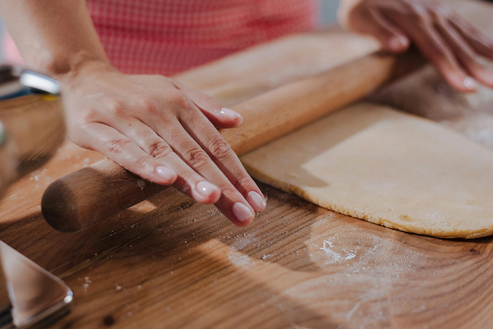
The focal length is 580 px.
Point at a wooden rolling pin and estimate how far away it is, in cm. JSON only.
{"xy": [254, 131], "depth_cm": 46.1}
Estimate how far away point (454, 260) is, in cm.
38.8
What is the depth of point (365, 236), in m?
0.405
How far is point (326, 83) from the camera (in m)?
0.528
